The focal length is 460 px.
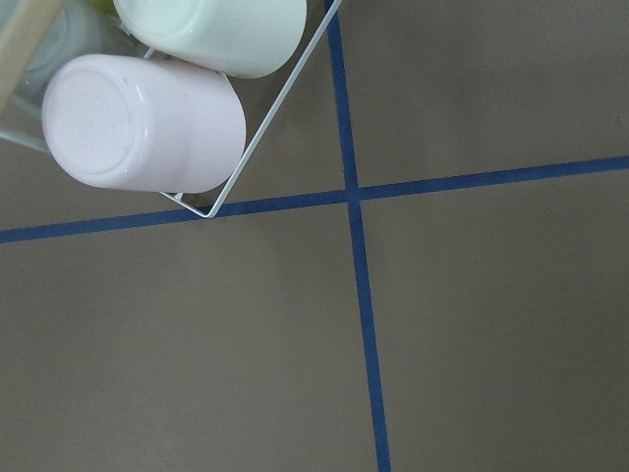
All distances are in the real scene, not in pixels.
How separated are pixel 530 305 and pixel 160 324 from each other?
0.939 feet

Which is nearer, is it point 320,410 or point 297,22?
point 297,22

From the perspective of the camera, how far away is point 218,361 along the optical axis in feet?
1.177

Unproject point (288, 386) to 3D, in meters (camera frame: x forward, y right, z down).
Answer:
(0.357, -0.021, 0.116)

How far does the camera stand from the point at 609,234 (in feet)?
1.131

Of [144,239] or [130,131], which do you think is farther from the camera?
[144,239]

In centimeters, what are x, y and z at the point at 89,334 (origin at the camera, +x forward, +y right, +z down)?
(36.3, -17.9, 7.6)

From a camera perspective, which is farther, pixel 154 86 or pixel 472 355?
pixel 472 355

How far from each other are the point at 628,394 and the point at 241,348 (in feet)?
0.978

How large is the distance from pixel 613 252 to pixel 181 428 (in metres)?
0.360

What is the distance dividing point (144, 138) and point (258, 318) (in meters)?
0.191

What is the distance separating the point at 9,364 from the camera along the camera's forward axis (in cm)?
36.7

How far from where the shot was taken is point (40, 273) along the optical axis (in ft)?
1.195

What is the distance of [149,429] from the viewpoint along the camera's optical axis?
36.2 centimetres

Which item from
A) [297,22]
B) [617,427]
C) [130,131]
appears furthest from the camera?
[617,427]

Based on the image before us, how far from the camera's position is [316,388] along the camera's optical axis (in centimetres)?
35.6

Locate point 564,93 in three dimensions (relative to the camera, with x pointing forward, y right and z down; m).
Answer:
(0.345, 0.189, -0.110)

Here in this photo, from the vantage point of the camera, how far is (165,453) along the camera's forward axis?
1.186 feet

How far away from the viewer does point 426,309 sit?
1.152 feet

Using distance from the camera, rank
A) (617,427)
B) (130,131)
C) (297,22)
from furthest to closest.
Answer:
(617,427) > (297,22) > (130,131)

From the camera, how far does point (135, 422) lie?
1.189 feet

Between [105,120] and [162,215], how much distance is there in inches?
6.52

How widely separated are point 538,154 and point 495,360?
0.160 m
